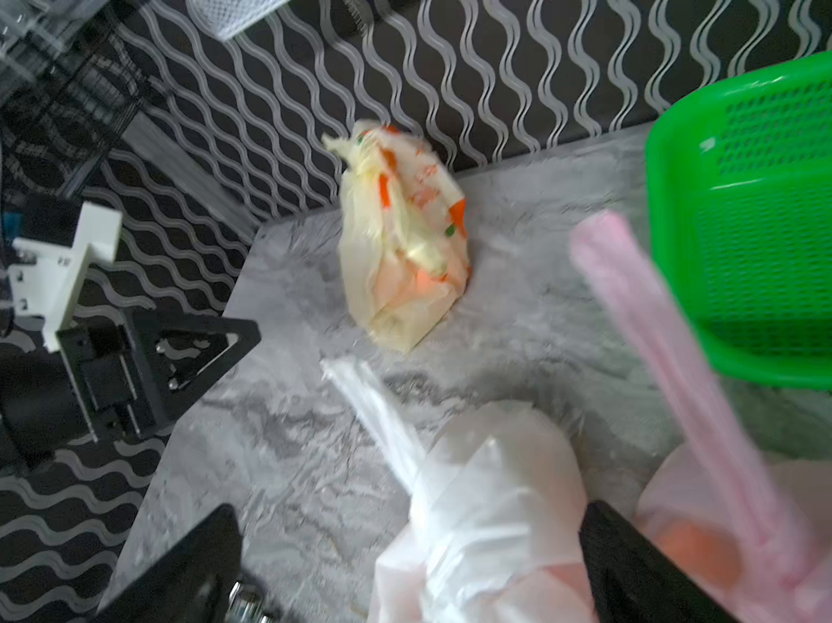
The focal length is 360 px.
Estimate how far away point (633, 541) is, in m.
0.080
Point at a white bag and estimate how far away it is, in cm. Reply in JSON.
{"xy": [482, 583], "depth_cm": 20.3}
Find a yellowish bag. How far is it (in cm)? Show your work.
Pixel: (403, 240)
Edge pixels: (340, 242), (463, 225)
Span in pixels = √((463 - 340)² + (242 - 225)²) = 124 px
Real span ≈ 14.3 cm
Distance from the camera = focal length × real span / span in pixels = 360 × 14.3 / 124 = 41.5 cm
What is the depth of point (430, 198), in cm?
39.7
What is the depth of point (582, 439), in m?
0.344
